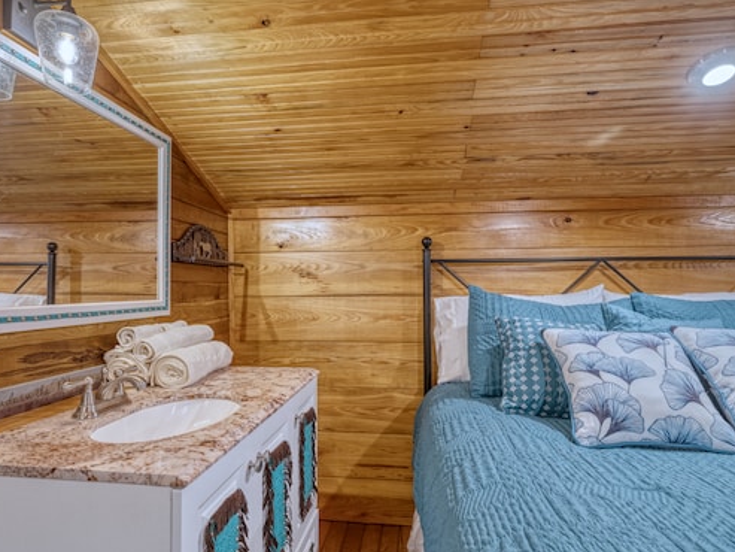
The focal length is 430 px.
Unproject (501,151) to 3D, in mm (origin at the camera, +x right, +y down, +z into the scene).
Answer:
(587, -547, 1896)

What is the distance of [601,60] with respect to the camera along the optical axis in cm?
147

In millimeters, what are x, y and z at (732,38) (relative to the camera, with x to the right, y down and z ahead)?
(1176, -767, 1400)

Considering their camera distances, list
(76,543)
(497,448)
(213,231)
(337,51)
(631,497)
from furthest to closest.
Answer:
1. (213,231)
2. (337,51)
3. (497,448)
4. (631,497)
5. (76,543)

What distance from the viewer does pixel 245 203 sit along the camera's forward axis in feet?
7.47

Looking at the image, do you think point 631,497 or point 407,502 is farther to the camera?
point 407,502

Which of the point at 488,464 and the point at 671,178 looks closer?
the point at 488,464

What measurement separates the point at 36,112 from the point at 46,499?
1004mm

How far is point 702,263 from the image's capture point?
6.88 feet

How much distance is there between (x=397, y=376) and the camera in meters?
2.21

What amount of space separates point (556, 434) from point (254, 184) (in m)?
1.69

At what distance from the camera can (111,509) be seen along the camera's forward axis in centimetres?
76

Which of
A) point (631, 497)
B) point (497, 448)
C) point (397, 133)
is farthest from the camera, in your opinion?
point (397, 133)

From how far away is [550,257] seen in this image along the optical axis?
2137 millimetres

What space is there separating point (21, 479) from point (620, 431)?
1.39 metres

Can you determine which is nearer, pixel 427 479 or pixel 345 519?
pixel 427 479

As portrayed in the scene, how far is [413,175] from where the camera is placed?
2043 mm

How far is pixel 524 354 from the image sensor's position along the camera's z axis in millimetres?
1523

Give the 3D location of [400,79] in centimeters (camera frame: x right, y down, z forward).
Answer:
(12, -71, 156)

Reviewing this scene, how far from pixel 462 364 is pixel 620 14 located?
1.40m

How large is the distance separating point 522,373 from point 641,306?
27.1 inches

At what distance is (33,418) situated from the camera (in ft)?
3.45

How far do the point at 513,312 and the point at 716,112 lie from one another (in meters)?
1.09
